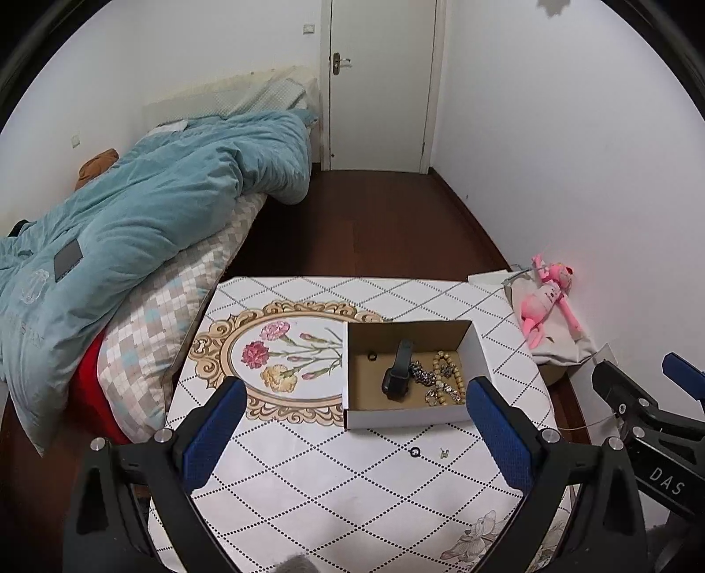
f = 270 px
Between the door at column 379, row 84 and the spot at column 347, row 448, which is further from where the shot was taken? Reply in plain English.
Answer: The door at column 379, row 84 is further.
Nearer to camera: the pink plush toy at column 547, row 300, or the table at column 309, row 485? Reply in plain English.
Answer: The table is closer to the camera.
For this image, determine the depth of the open white cardboard box at column 408, row 417. Reply in plain English.
Answer: Depth: 10.9 inches.
Does the teal duvet at column 132, row 212 lie beyond 35 inches of the camera? Reply YES or NO.
Answer: NO.
i need the depth for the spot at column 220, row 266
Reply in plain English.
Answer: Maybe 21.3 inches.
Tell me if the tiny earring at column 443, row 452 is farther away than the spot at column 444, row 183. Reply YES or NO.
Answer: NO.
